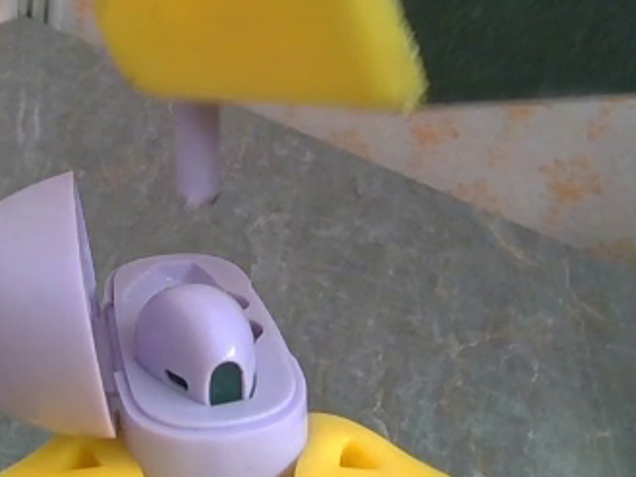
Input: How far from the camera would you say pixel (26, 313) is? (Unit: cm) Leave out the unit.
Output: 7.5
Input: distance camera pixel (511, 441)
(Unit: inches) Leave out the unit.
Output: 19.9
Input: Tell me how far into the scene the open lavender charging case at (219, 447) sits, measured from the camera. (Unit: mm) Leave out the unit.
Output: 76
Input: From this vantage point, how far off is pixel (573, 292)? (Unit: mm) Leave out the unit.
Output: 664
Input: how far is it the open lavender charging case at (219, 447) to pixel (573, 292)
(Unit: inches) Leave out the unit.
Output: 24.7
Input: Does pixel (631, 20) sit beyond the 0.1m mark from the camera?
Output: nope
